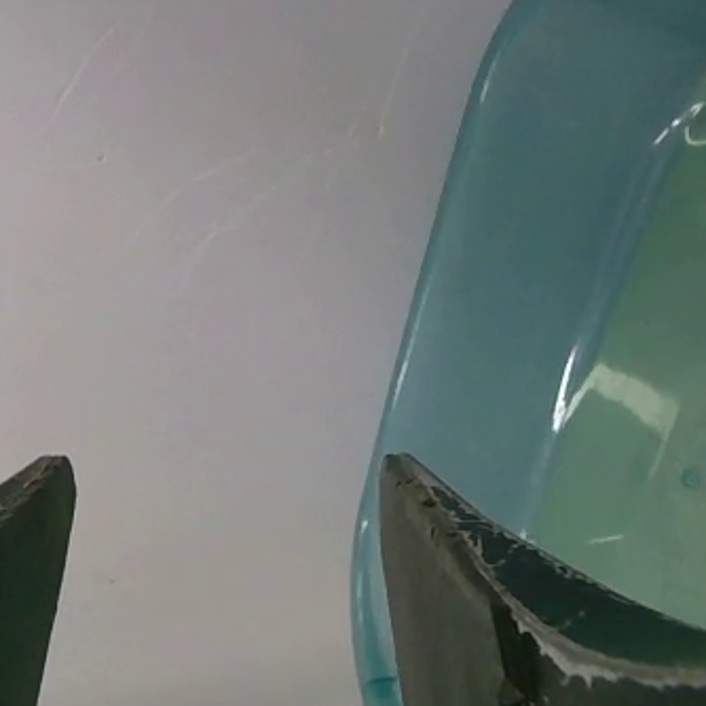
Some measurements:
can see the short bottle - NO
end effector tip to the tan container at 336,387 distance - tan container not visible
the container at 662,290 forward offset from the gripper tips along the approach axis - 165 mm
